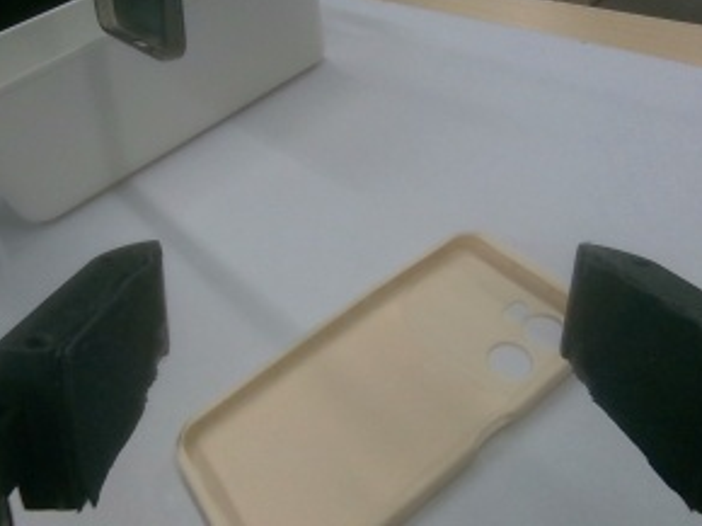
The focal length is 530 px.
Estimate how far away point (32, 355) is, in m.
0.063
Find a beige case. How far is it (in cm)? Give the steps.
Position in the image: (337, 439)
Endpoints: (328, 325), (441, 482)
Span in the image = sqrt((441 - 328)**2 + (482 - 325)**2) = 193 px
Physical span ~ 8.0 cm
Depth = focal length * physical span / span in the image = 530 * 8.0 / 193 = 22.0 cm
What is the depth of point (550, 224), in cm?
26.2
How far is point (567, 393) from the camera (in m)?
0.200
